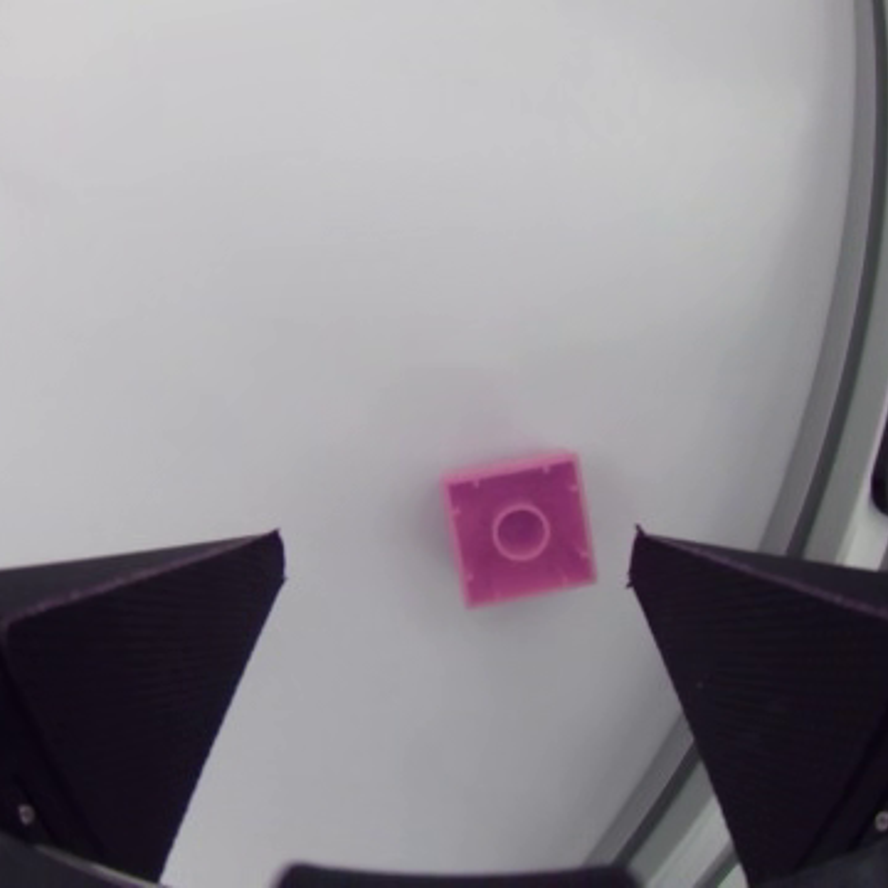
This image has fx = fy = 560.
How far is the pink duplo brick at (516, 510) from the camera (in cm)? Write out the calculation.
Actual span: about 3.3 cm
Endpoints: (508, 461), (531, 592)
Span in the image = sqrt((531 - 508)^2 + (592 - 461)^2) = 133 px
Distance from the camera = focal length * actual span / span in the image = 560 * 3.3 / 133 = 13.9 cm
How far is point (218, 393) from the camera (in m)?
0.148
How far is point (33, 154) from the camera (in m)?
0.149
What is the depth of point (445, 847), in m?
0.146
